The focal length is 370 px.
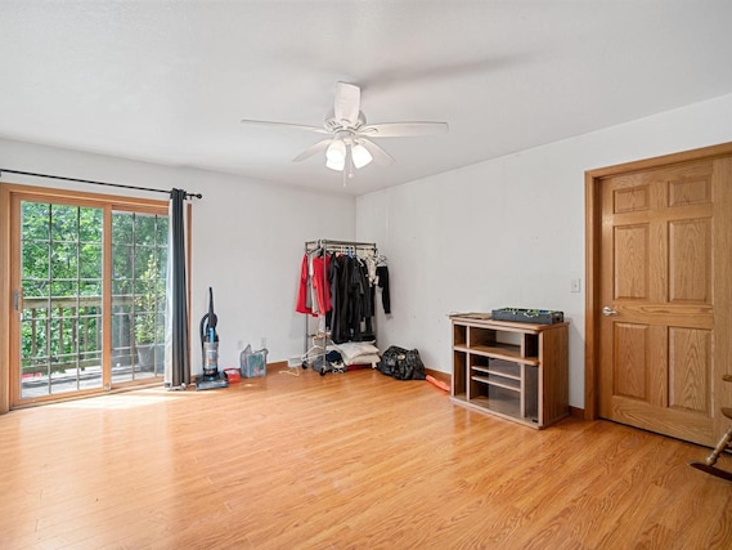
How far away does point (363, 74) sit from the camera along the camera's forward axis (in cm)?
216

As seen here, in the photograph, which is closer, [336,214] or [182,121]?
[182,121]

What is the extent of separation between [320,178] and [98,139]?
2.26m

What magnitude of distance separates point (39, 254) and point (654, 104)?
17.1 feet

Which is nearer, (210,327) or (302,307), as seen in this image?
(210,327)

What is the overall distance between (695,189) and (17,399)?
583 cm

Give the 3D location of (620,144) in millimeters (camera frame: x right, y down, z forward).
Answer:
(2020, -1031, 3000)

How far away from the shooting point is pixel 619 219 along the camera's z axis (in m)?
3.08

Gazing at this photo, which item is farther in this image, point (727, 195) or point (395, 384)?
point (395, 384)

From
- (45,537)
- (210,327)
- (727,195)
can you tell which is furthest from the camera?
(210,327)

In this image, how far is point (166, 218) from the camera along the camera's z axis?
4.08 meters

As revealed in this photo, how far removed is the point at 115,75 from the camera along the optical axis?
2.15 metres

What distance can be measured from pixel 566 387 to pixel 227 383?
11.0 feet

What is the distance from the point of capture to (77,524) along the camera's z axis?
1.73 metres

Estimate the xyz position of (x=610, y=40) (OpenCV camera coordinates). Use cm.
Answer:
(125, -120, 194)

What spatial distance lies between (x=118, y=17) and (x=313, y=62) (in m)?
0.93

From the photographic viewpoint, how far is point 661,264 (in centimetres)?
286

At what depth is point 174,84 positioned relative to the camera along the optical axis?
2.26 metres

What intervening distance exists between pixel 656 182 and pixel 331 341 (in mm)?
3844

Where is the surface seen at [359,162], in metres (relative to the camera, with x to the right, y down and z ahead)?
(-0.05, -0.80, 2.63)

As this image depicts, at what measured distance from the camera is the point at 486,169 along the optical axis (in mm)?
3918

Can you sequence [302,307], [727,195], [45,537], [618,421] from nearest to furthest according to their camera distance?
[45,537]
[727,195]
[618,421]
[302,307]

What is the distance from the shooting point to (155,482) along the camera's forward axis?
6.92 ft
